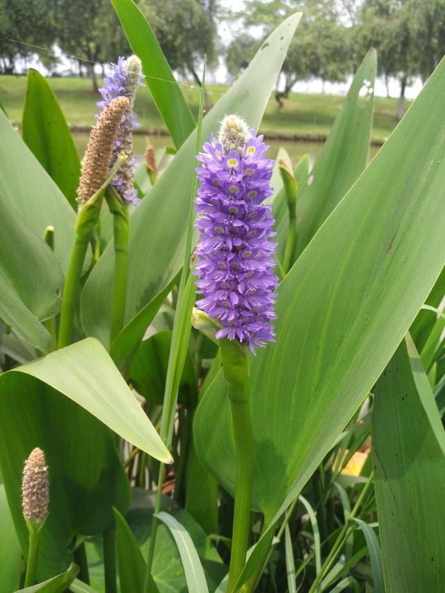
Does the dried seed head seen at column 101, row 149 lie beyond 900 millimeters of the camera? no
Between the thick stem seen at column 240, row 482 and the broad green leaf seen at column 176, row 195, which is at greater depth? broad green leaf
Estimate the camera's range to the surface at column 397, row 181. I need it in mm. 387
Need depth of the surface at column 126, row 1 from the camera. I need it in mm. 522
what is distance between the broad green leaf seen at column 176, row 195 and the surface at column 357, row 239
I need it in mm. 158
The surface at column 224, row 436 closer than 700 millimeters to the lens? yes
